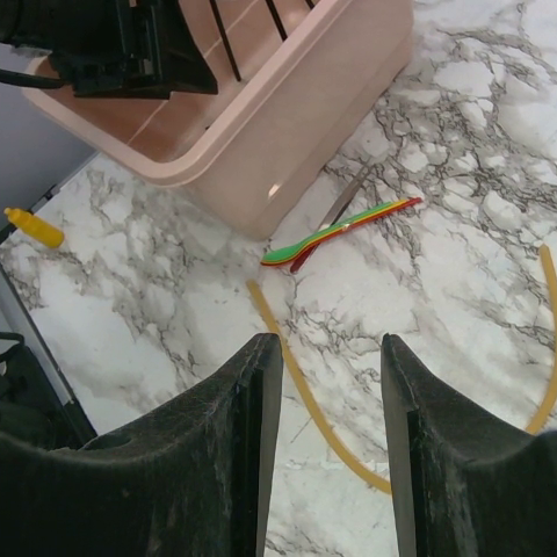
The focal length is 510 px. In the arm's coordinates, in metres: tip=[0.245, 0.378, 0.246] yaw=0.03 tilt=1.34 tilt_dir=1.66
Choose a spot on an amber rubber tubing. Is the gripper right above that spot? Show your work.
Amber rubber tubing: at (541, 417)
Going straight down, the gripper lands at: (425, 451)
Gap right in the picture ≈ 0.080 m
Gap up in the picture ≈ 0.019 m
Picture right, in the arm's axes = (cos(yaw), sin(yaw)) = (cos(0.03), sin(0.03)) = (1.000, 0.030)
Picture up, in the arm's axes = (-sin(yaw), cos(yaw)) = (-0.030, 1.000)
Move = gap right × picture right + gap up × picture up = 0.080 × (1.000, 0.030) + 0.019 × (-0.030, 1.000) = (0.079, 0.021) m
New position = tip + move = (0.245, 0.378) + (0.079, 0.021) = (0.324, 0.399) m
Distance to move = √(0.079² + 0.021²) = 0.082 m
Lined up (within 0.02 m)? 0.082 ≥ 0.02, so no
